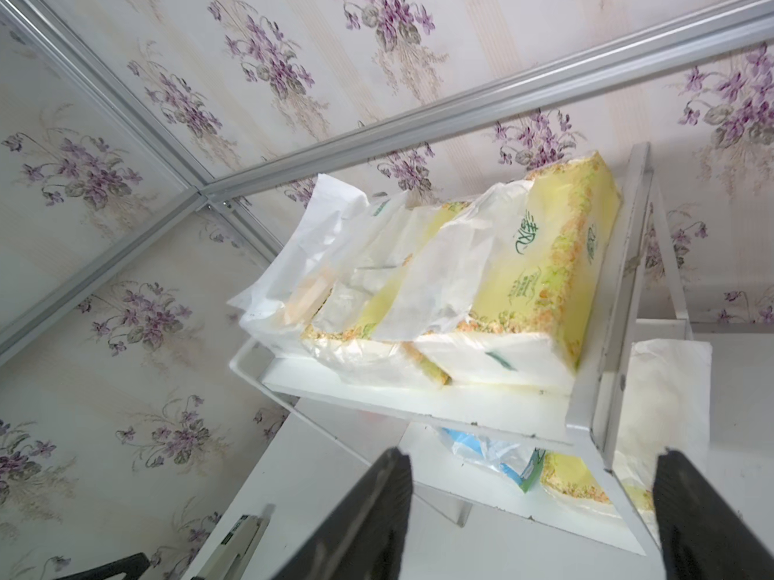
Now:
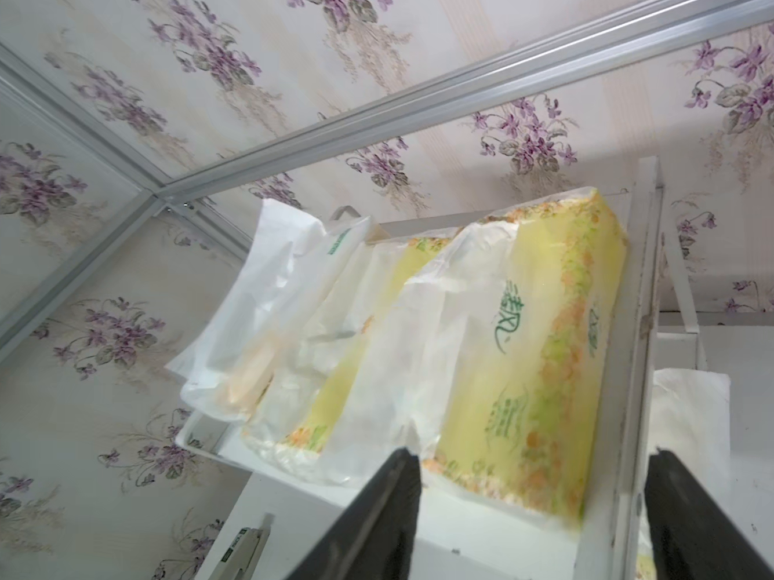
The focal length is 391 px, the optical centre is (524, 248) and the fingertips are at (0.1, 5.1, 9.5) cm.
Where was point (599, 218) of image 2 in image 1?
[598, 168]
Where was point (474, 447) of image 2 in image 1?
[499, 305]
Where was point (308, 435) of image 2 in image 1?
[359, 330]
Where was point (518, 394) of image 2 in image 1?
[533, 272]
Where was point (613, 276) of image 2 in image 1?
[609, 217]
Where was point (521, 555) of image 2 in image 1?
[528, 422]
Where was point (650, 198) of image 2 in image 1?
[640, 171]
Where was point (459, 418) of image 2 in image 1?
[487, 293]
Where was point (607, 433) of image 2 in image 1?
[599, 315]
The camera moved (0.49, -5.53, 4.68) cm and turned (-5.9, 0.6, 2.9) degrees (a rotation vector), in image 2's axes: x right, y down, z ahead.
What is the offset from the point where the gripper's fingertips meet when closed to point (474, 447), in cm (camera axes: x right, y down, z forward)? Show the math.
In image 1: (499, 305)
Lens distortion: small
With the camera's turn undone = (499, 305) rotated by (5.9, -0.6, -2.9) degrees = (497, 266)
Shift in y = 266 - 447 = -181 px
Pixels from centre = 266 - 248 = 18 px
Depth = (focal length * move down - pixels from centre * move ahead) / shift = (391 * (-5.53) - 18 * 4.68) / (-181) = (-2162.23 - 84.24) / (-181) = -2246.47 / (-181) = 12.4 cm
Right of the camera ~ -1.6 cm
Down from the camera ~ 5.9 cm
Offset = (right, down, depth) - fingertips = (-1.6, 5.9, 12.4) - (0.1, 5.1, 9.5) = (-1.7, 0.8, 2.9) cm
If I closed now, would that point be between the fingertips? no
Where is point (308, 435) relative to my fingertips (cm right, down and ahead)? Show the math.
In image 1: (359, 330)
Lens distortion: small
With the camera's turn undone = (359, 330) rotated by (5.9, -0.6, -2.9) degrees = (360, 297)
Shift in y = 297 - 435 = -138 px
Pixels from centre = 297 - 248 = 49 px
Depth = (focal length * move down - pixels from centre * move ahead) / shift = (391 * (-5.53) - 49 * 4.68) / (-138) = (-2162.23 - 229.32) / (-138) = -2391.55 / (-138) = 17.3 cm
Right of the camera ~ -9.6 cm
Down from the camera ~ 7.7 cm
Offset = (right, down, depth) - fingertips = (-9.6, 7.7, 17.3) - (0.1, 5.1, 9.5) = (-9.7, 2.6, 7.8) cm
If I closed now, would that point be between the fingertips? no
